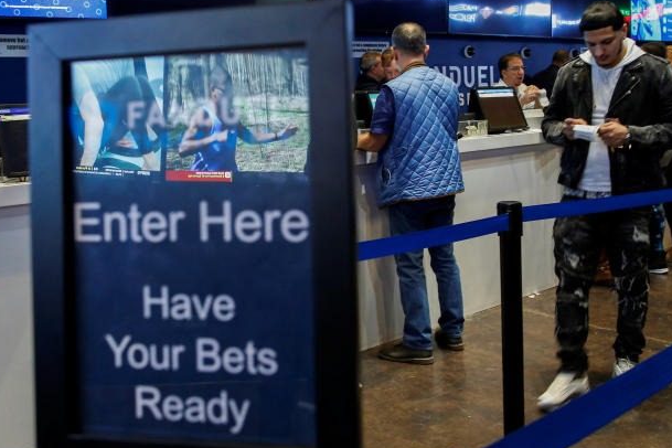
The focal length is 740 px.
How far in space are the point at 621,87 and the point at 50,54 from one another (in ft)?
8.05

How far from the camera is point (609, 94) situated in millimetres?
2795

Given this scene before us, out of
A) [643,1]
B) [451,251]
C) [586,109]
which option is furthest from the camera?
[643,1]

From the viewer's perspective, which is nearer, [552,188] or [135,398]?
[135,398]

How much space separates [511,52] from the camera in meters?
6.87

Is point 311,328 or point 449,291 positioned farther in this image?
point 449,291

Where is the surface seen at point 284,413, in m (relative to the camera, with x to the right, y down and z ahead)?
(-0.05, 0.18, 0.73)

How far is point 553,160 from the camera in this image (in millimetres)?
4579

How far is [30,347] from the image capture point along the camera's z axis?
8.11 feet

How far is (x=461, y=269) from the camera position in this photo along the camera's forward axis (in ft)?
13.4

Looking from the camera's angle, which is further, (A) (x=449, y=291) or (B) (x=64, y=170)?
(A) (x=449, y=291)

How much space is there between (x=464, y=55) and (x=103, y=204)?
603 cm

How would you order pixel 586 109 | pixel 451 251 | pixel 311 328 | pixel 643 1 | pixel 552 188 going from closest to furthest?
pixel 311 328
pixel 586 109
pixel 451 251
pixel 552 188
pixel 643 1

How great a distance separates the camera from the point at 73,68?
74 cm

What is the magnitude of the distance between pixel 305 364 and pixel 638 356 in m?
2.70

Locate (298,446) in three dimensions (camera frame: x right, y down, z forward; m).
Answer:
(-0.04, 0.21, 0.72)

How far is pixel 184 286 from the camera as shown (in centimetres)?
77

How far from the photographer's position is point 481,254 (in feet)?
13.7

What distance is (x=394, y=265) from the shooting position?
371cm

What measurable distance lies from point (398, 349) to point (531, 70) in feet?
14.7

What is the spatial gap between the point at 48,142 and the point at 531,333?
11.1 ft

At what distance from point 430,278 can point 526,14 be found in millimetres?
3788

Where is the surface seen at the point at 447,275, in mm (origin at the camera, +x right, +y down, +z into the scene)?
(526, 240, 3538)
